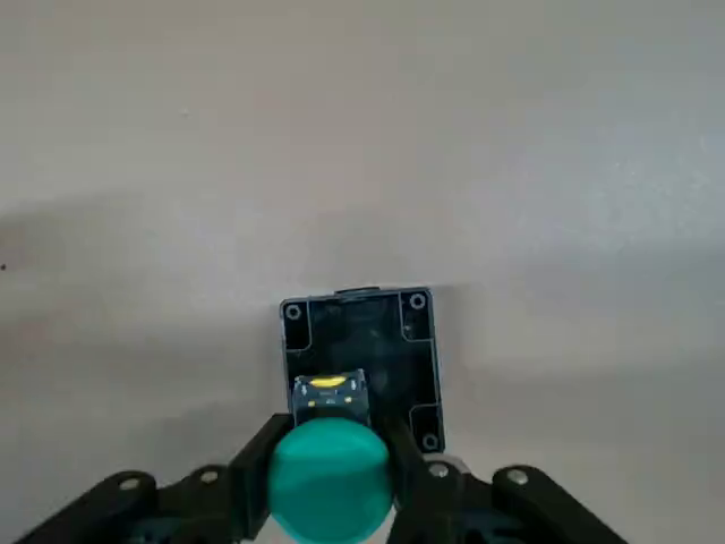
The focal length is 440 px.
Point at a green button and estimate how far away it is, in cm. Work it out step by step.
Position in the image: (331, 498)
Edge pixels: (269, 481), (389, 481)
Size in the image = 389 - 269 = 120 px
Physical size ≈ 3.5 cm
Depth = focal length * physical size / size in the image = 440 * 3.5 / 120 = 12.8 cm
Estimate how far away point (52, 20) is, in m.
0.250
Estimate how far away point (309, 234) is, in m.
0.234
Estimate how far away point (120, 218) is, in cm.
24.5
